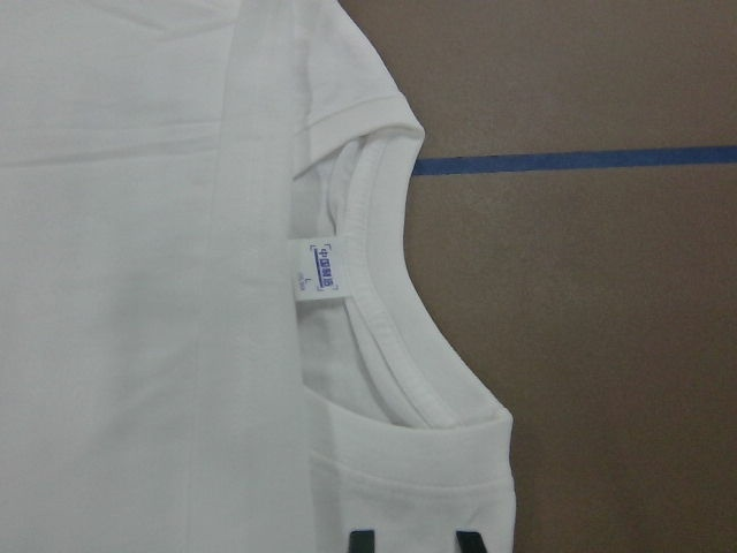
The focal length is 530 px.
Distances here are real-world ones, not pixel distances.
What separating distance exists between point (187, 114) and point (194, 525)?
195mm

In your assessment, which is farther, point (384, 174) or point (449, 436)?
point (384, 174)

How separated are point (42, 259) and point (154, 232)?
5.1 cm

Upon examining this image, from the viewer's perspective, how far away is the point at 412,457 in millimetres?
199

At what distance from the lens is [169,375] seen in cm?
21.5

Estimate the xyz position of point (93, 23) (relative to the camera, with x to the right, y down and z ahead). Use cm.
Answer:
(-16.1, -14.6, 30.9)

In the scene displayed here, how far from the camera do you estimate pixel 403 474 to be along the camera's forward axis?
19.7cm

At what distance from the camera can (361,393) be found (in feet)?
0.691

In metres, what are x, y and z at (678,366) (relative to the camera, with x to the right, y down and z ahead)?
(0.126, 0.038, 0.217)

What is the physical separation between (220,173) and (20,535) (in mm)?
167

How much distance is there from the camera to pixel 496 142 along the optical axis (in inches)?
10.57

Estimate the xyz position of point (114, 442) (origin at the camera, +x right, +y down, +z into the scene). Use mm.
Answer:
(-98, 65, 204)

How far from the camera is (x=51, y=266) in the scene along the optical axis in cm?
23.8

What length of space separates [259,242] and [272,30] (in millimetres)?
141

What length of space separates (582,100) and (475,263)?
11.5 centimetres

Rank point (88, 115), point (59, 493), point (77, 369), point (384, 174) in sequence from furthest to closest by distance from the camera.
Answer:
point (88, 115)
point (384, 174)
point (77, 369)
point (59, 493)

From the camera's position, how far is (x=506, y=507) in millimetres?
192

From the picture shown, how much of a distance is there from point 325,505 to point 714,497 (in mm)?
144

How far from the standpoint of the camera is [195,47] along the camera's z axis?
0.298 meters

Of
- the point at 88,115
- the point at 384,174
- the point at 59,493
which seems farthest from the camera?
the point at 88,115

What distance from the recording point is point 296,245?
0.238 metres

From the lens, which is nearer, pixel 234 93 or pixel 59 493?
pixel 59 493

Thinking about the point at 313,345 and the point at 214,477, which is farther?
the point at 313,345
